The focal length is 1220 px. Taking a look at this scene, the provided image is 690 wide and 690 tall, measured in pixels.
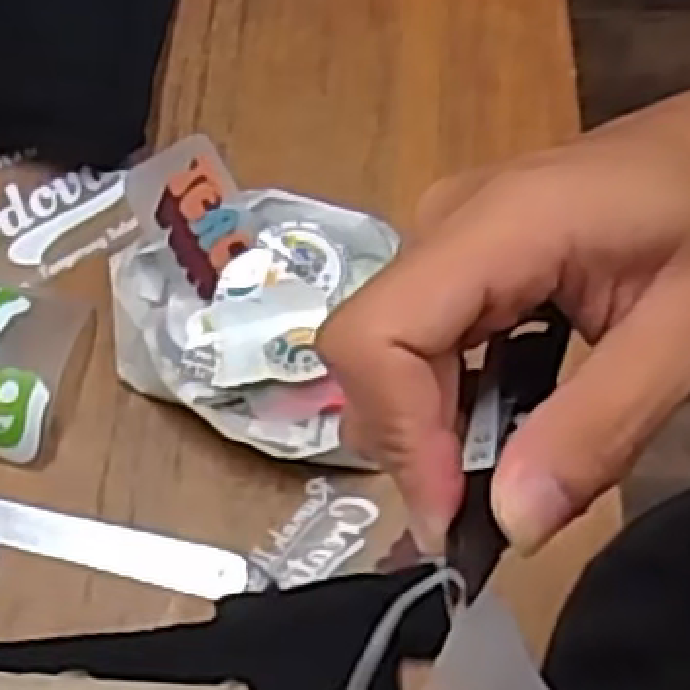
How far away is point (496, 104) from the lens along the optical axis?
0.875 metres

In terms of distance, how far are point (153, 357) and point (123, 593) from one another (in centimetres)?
14.1

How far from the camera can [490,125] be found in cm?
86.9

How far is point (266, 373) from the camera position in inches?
29.38

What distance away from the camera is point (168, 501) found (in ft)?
2.442

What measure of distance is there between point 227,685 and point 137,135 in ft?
1.396

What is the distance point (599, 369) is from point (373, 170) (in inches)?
23.92

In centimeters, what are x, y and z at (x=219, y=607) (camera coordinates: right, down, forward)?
(-7.2, 14.6, 70.4)

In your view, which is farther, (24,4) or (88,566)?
(24,4)

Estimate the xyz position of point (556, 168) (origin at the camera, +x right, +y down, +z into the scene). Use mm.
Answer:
(42, -36, 249)

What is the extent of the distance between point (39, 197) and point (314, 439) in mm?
258

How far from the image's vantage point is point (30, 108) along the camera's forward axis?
2.765 feet

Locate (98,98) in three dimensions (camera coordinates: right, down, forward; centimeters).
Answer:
(-18.0, -18.0, 86.7)

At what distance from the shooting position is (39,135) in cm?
83.6

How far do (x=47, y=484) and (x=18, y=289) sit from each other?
12.7 centimetres

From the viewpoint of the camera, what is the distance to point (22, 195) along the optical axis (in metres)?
0.824

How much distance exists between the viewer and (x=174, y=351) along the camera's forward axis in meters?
0.766

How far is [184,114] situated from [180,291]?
15.7 cm

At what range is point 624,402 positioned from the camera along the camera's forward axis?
0.245 m
